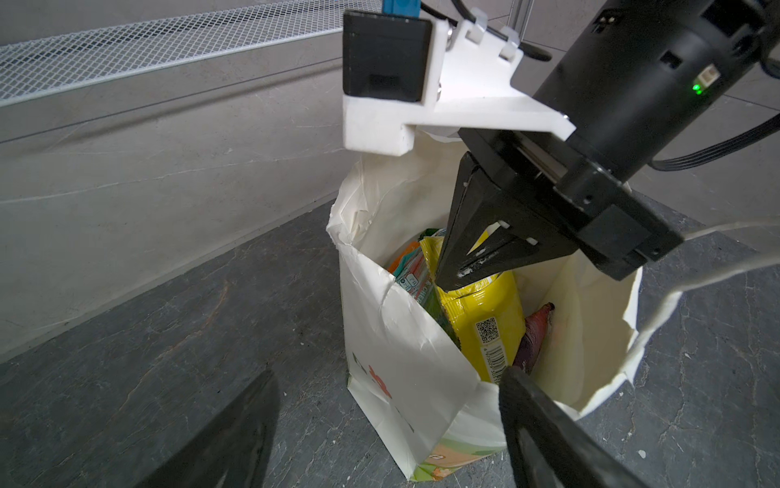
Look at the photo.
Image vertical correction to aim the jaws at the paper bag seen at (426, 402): down
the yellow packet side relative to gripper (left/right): right
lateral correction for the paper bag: right by 2.1 cm
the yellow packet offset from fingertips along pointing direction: 9.9 cm
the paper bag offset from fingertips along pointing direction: 3.4 cm
